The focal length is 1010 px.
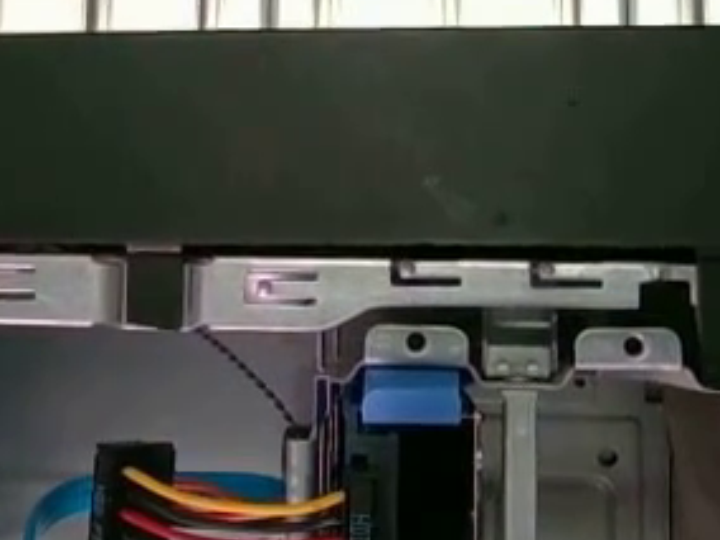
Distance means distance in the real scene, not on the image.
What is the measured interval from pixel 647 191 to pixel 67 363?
0.229 meters

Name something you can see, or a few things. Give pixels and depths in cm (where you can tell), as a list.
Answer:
- disk (371, 498): 17.0 cm
- cables (221, 536)

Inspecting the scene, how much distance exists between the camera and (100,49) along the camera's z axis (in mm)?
161

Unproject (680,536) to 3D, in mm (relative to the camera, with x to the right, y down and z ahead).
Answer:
(94, 78, 304)

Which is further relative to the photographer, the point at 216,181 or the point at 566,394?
the point at 566,394

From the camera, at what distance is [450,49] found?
15.9 centimetres

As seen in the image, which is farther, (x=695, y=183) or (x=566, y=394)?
(x=566, y=394)

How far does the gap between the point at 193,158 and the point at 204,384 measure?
18.0cm

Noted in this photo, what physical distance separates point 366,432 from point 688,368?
0.055m

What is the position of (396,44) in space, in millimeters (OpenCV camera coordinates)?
(6, -36, 159)

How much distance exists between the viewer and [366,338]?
170mm

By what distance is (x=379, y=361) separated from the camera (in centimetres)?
17.1

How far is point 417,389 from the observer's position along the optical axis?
0.168 meters

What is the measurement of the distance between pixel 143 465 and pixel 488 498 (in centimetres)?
6.2

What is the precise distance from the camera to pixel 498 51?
0.158 meters

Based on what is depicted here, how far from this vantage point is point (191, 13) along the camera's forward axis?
0.340 m

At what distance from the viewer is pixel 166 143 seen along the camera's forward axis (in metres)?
0.160
